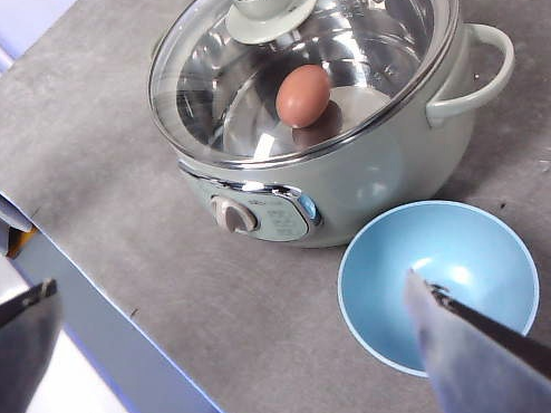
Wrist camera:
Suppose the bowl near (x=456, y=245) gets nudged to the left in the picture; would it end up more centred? Yes
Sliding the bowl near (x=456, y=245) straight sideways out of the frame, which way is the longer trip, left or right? Left
